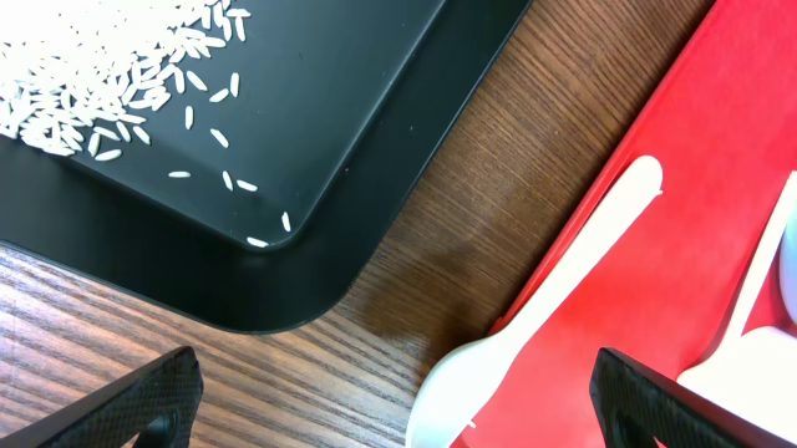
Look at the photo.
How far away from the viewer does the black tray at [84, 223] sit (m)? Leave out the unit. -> 0.103
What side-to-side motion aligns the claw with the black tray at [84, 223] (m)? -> 0.081 left
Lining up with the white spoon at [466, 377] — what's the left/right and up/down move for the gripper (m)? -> 0.025 right, 0.044 down
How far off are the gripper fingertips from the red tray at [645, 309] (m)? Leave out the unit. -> 0.170
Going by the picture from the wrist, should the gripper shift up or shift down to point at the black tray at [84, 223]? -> up
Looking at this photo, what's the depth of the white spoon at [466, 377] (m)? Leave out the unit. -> 0.149
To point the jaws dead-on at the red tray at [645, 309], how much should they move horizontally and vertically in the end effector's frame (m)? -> 0.127 right, 0.058 down
